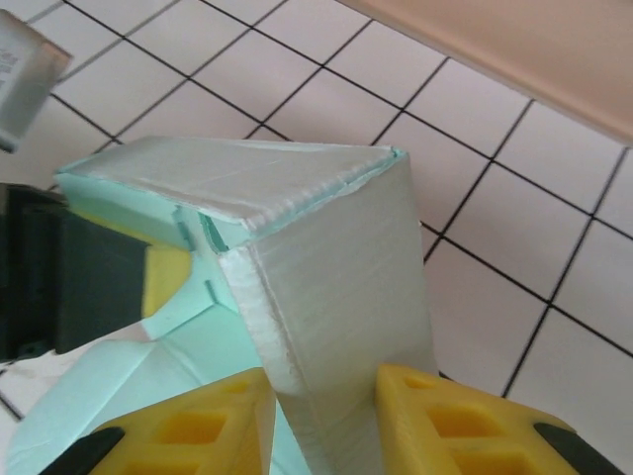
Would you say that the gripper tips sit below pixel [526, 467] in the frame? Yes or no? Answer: no
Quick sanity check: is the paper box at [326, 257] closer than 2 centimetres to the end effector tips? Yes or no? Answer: no
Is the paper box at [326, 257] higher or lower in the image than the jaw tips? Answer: higher
